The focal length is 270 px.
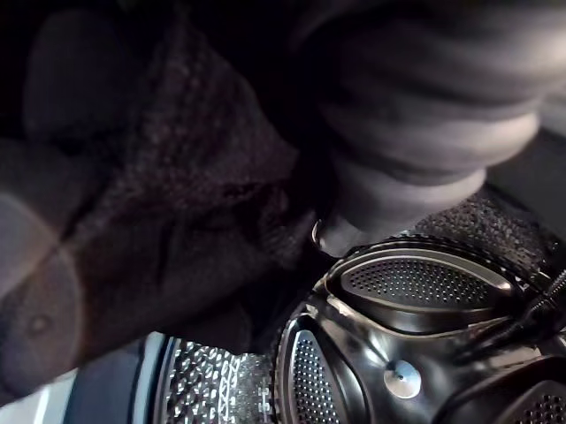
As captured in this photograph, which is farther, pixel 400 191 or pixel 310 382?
pixel 310 382

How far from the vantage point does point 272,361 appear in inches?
19.40

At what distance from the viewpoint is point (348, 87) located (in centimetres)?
4.9

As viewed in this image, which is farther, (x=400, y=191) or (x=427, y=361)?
(x=427, y=361)

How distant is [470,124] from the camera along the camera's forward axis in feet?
0.159

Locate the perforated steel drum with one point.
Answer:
(416, 283)

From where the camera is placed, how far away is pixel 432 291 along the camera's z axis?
52.4 cm

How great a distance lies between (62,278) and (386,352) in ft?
1.971

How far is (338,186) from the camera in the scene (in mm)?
68

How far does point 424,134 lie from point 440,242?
0.532 m

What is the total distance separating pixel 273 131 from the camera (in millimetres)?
63

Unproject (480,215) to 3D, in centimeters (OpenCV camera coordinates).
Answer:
(33.5, -0.7, 47.1)

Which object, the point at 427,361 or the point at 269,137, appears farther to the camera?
the point at 427,361

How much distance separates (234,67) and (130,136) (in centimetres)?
2.5

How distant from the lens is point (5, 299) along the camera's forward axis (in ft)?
0.156

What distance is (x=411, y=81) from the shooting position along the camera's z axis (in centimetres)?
4.4

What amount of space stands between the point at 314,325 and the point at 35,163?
0.590 m

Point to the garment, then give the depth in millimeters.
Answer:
(178, 203), 60 millimeters

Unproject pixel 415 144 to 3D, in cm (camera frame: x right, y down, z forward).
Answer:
(2.4, -1.4, 5.1)
